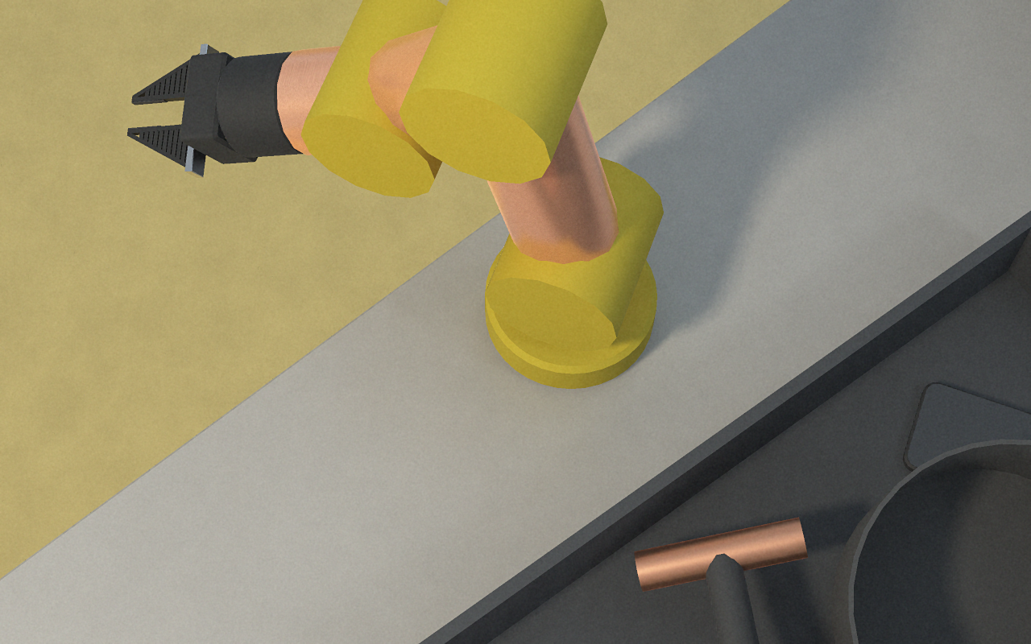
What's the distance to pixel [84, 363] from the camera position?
221 cm.
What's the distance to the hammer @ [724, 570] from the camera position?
124 cm.
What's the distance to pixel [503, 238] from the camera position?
142 cm.
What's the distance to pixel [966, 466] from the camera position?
126 cm.
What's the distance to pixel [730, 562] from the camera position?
125 cm.
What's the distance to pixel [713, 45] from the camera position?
241 cm.
